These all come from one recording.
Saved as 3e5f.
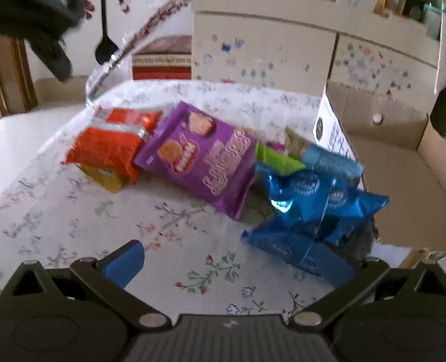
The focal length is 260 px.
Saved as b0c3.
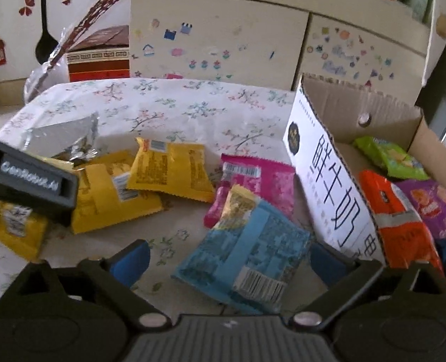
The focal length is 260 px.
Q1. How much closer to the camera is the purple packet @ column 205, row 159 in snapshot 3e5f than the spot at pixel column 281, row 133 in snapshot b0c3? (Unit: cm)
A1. 5.5 centimetres.

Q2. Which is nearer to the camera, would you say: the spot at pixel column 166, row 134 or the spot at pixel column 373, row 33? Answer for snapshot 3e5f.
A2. The spot at pixel column 166, row 134.

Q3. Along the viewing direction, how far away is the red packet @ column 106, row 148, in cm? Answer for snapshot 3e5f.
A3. 24.7 centimetres.

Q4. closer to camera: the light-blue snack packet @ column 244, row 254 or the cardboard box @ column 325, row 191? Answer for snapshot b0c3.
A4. The light-blue snack packet.

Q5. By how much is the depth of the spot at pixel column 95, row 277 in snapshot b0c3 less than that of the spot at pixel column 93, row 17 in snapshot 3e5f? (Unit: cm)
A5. 76.6 centimetres.

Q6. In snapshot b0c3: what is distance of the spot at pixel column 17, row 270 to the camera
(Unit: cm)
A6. 13.8 centimetres.

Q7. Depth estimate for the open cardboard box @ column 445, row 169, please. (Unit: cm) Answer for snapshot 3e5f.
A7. 27.2 centimetres.

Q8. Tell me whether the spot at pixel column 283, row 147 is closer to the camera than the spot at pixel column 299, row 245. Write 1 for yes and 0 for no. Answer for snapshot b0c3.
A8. 0

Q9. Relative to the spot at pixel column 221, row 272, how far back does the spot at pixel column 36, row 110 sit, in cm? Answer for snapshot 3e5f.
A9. 83.3 centimetres.

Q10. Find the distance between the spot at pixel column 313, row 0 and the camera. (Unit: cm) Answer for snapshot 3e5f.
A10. 36.0 centimetres.

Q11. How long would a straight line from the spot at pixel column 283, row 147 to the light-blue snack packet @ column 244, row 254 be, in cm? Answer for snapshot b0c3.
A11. 15.9 centimetres.

